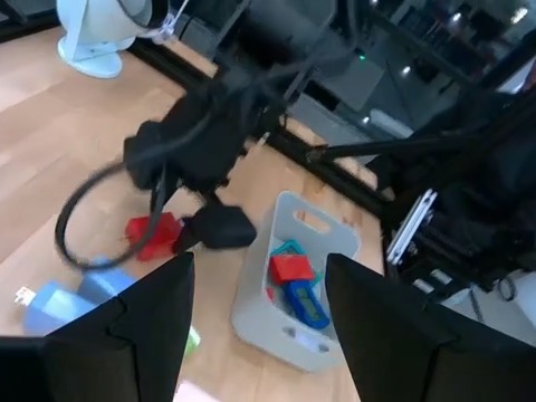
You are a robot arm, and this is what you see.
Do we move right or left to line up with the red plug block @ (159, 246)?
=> Left
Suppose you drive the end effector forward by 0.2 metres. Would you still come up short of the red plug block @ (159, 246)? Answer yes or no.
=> Yes
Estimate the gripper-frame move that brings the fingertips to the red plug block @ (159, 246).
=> 0.087 metres to the left / 0.130 metres down / 0.274 metres forward
